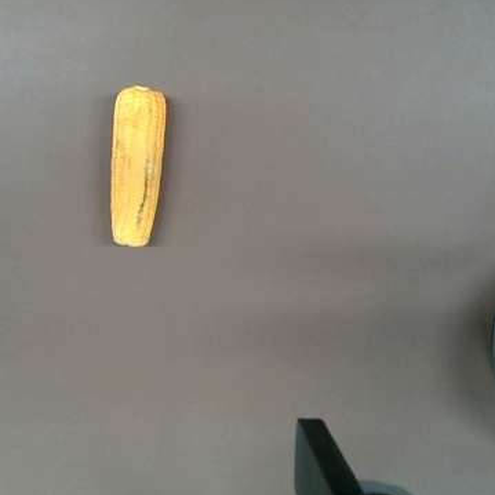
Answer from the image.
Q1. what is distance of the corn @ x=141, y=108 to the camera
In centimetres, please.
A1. about 49.4 centimetres

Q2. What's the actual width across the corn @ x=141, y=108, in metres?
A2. about 0.046 metres

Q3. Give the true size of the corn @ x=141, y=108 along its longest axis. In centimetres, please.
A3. about 15.3 centimetres

